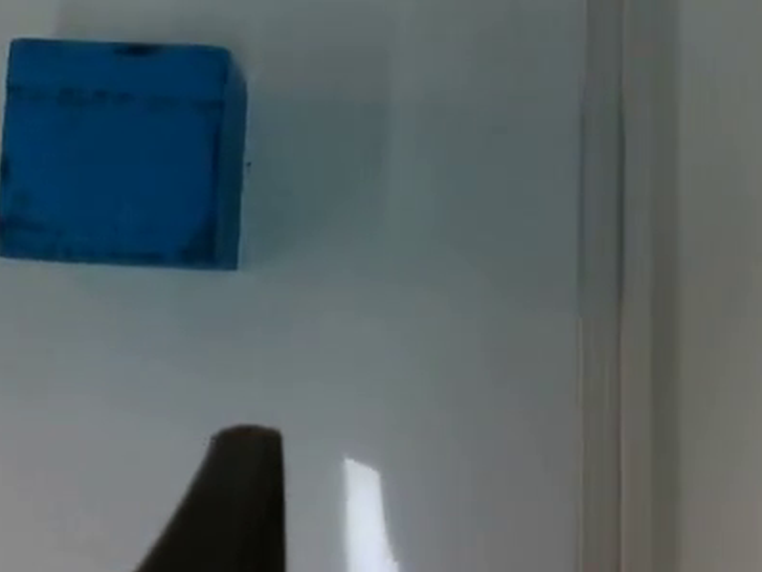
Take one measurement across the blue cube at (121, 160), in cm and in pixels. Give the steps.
Actual span ≈ 4.9 cm
Endpoints: (116, 262), (127, 44)
Span in the image = √((127 - 116)² + (262 - 44)²) = 218 px
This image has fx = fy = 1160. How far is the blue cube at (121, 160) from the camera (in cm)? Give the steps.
Distance = focal length · actual span / span in the image = 1160 · 4.9 / 218 = 26.1 cm
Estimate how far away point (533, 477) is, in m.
0.294
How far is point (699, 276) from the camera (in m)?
0.300
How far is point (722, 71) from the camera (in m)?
0.307
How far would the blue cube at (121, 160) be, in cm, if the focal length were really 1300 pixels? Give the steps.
Distance = focal length · actual span / span in the image = 1300 · 4.9 / 218 = 29.2 cm
